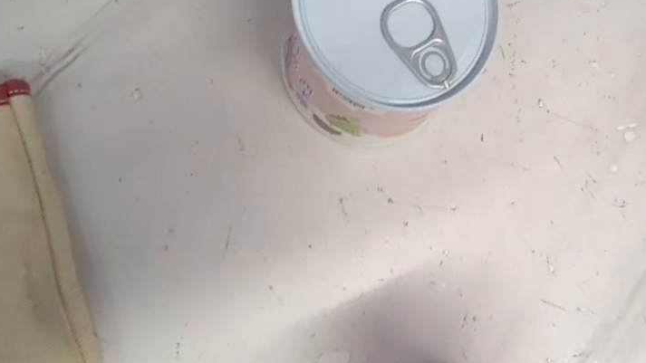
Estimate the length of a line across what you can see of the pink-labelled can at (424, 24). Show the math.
True span: about 7.4 cm
Opposite edges: (292, 8), (497, 33)
Apparent span = sqrt((497 - 292)^2 + (33 - 8)^2) = 207 px
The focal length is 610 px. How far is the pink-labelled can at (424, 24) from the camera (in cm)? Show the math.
Distance from the camera = focal length * true span / apparent span = 610 * 7.4 / 207 = 21.8 cm
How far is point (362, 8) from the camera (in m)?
0.213
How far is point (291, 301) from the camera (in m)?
0.246
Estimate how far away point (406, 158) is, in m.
0.269
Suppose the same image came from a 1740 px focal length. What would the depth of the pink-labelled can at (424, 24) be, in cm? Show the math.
Distance from the camera = focal length * true span / apparent span = 1740 * 7.4 / 207 = 62.2 cm
